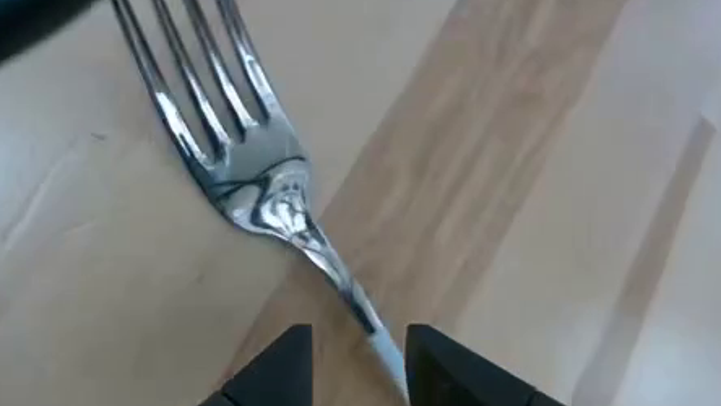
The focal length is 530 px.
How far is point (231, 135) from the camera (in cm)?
12.9
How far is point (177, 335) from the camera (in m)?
0.12
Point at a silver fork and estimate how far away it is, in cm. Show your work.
Location: (252, 174)
Edge pixels: (217, 209), (308, 166)
Span in pixels = √((308 - 217)² + (209 - 166)²) = 101 px
True span ≈ 2.6 cm
Depth = focal length × true span / span in pixels = 530 × 2.6 / 101 = 13.6 cm
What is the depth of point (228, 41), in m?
0.13
